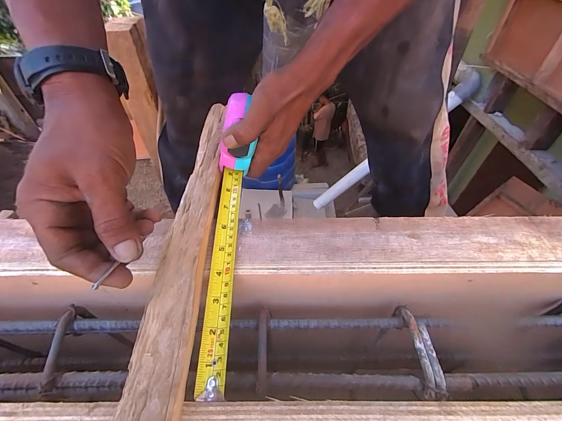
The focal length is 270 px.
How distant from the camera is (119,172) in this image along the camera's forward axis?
0.18 metres

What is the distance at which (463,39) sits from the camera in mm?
427

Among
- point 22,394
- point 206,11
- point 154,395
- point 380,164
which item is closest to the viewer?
point 154,395

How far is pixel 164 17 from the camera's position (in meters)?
0.36

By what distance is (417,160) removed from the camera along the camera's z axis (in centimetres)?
48.2

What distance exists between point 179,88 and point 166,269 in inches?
11.29

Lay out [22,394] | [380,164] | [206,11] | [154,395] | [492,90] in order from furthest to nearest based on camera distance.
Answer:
[492,90], [380,164], [206,11], [22,394], [154,395]

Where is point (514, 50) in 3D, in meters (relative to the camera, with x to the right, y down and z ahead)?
(1.253, -0.856, 1.449)

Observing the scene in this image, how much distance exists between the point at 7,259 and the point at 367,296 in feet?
1.19

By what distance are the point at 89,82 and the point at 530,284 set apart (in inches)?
17.08

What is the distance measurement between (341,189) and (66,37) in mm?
2339

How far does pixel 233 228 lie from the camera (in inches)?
10.98

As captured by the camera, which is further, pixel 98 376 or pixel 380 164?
pixel 380 164

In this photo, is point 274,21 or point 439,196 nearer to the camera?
point 274,21

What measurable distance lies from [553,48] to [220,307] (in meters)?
1.87

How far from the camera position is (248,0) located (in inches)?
14.21

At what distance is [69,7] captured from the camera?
0.621ft

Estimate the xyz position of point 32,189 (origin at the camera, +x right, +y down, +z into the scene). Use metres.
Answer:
(-0.158, -0.013, 0.173)

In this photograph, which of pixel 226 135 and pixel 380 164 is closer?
pixel 226 135

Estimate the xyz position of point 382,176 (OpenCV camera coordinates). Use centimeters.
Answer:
(19.7, -6.6, 52.8)

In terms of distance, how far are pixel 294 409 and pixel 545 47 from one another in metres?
1.91

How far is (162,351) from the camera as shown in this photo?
185mm

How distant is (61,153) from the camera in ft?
0.57
